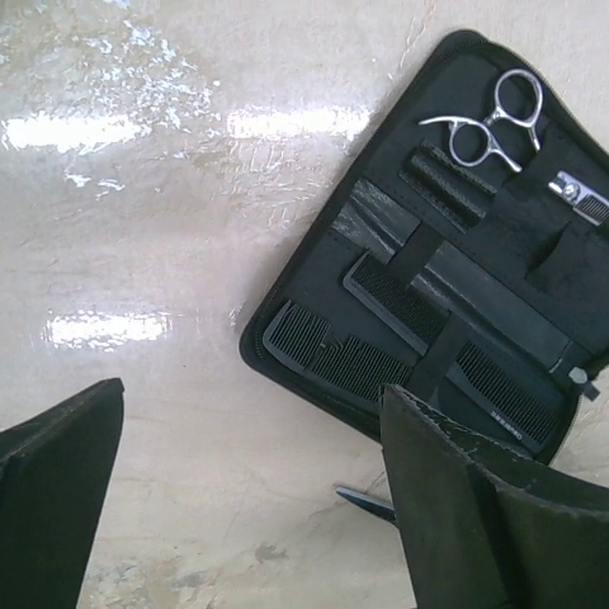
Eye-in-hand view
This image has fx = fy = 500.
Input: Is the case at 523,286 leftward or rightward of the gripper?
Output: right
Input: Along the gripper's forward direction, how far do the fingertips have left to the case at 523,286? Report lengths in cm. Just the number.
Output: 12.7
